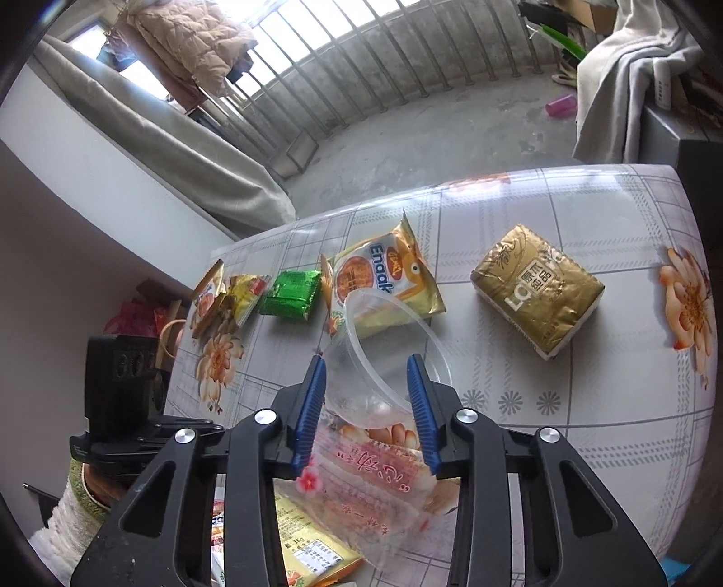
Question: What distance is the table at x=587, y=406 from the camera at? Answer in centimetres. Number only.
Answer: 11.3

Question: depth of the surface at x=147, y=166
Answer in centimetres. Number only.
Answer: 68.7

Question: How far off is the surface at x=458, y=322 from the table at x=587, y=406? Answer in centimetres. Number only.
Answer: 10.5

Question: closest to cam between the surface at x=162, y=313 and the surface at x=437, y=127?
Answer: surface at x=162, y=313

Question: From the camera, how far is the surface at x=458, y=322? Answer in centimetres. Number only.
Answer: 18.3

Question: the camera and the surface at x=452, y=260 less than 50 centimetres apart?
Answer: Yes

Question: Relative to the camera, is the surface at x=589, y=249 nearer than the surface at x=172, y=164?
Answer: Yes

